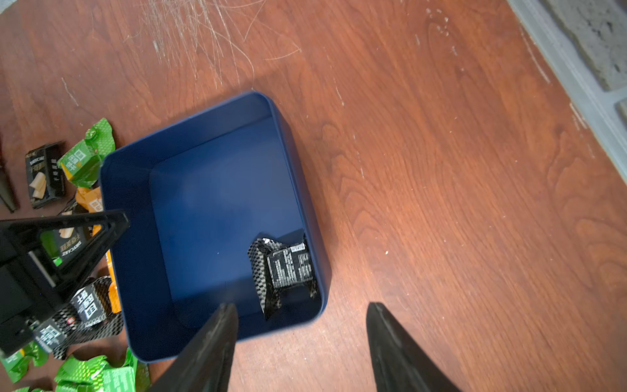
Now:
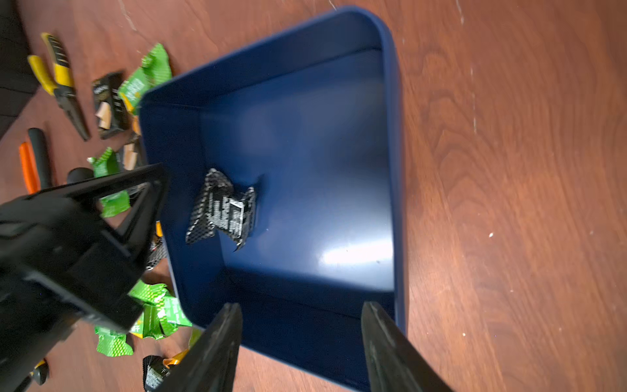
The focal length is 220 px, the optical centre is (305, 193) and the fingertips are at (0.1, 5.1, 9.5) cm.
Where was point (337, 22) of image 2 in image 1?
[246, 99]
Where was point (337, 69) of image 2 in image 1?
[252, 132]
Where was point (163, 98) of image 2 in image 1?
[120, 160]
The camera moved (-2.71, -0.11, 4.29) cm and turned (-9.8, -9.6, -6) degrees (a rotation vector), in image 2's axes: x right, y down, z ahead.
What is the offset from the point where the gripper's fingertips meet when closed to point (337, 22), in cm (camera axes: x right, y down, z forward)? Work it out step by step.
Match in image 1: (246, 99)
Lens distortion: small
With the camera's turn undone = (246, 99) rotated by (9.8, 9.6, 6) degrees = (293, 50)
Shift in x = 293 - 337 = -44 px
Pixels from centre = 293 - 305 = -12 px
Depth = (focal length * move right - pixels from centre * move ahead) / shift = (220 * (-2.71) - (-12) * 4.29) / (-44) = (-596.2 - (-51.48)) / (-44) = -544.72 / (-44) = 12.4 cm
Right of the camera ≈ 1.8 cm
Down from the camera ≈ -9.0 cm
Offset = (right, down, depth) - fingertips = (1.8, -9.0, 12.4) - (0.1, 5.1, 9.5) = (1.7, -14.1, 2.9) cm
Between the fingers? no
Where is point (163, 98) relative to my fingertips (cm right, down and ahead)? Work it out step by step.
Match in image 1: (120, 160)
Lens distortion: small, but non-square pixels can throw off triangulation
Depth ≈ 20.2 cm
Right of the camera ≈ -13.0 cm
Down from the camera ≈ -8.1 cm
Offset = (right, down, depth) - fingertips = (-13.0, -8.1, 20.2) - (0.1, 5.1, 9.5) = (-13.1, -13.2, 10.7) cm
Between the fingers? no
